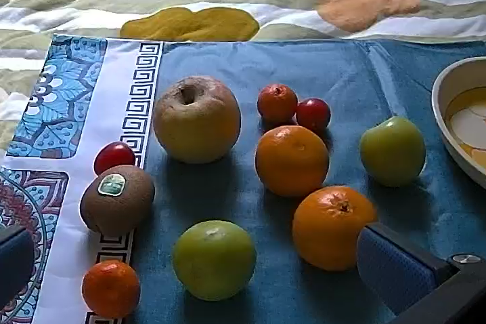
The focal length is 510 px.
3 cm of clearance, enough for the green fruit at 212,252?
No
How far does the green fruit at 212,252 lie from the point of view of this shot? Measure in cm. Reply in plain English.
Its depth is about 30.7 cm.
